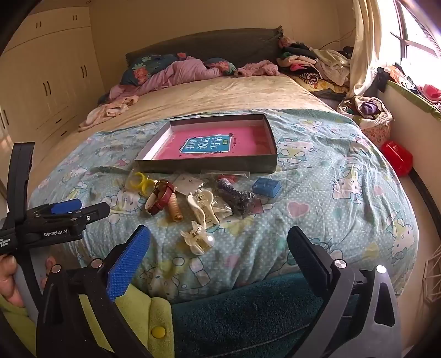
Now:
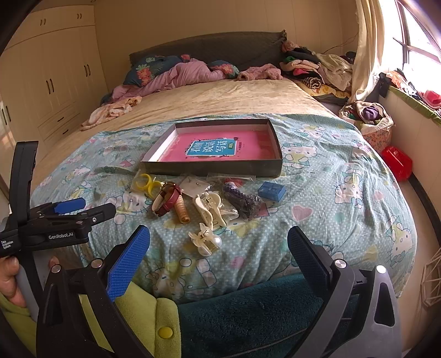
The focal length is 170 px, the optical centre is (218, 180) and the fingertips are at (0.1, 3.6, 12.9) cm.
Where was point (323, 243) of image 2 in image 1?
[321, 241]
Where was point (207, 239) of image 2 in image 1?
[199, 238]
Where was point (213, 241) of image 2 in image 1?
[205, 240]
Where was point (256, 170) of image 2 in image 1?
[250, 166]
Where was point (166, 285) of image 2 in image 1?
[160, 285]
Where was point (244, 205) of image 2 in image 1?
[238, 202]
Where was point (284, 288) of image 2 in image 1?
[279, 288]
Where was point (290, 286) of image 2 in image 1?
[286, 286]
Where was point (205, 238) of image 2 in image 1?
[197, 237]
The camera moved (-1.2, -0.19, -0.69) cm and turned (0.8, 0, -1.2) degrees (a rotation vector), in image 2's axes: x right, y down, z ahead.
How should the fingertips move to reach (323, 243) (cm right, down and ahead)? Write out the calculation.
In image 1: (321, 241)
Lens distortion: too large to triangulate
Depth by eye ~ 20.4 cm
Right of the camera ~ 15.6 cm
Down from the camera ~ 9.4 cm
From the fingertips = (right, down, depth) - fingertips = (15.6, 9.4, 20.4) - (0.1, 3.6, 12.9) = (15.5, 5.8, 7.5) cm
Between the fingers? no
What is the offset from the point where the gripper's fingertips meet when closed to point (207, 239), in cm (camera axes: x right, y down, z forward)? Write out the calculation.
In image 1: (199, 238)
Lens distortion: small
Without the rotation = (199, 238) rotated by (-0.8, 0, 1.2) degrees = (198, 240)
Parallax in x = 198 - 207 = -9 px, too small to triangulate
Depth by eye ~ 22.8 cm
Right of the camera ~ -1.6 cm
Down from the camera ~ 8.3 cm
From the fingertips = (right, down, depth) - fingertips = (-1.6, 8.3, 22.8) - (0.1, 3.6, 12.9) = (-1.7, 4.7, 9.9) cm
Between the fingers? no
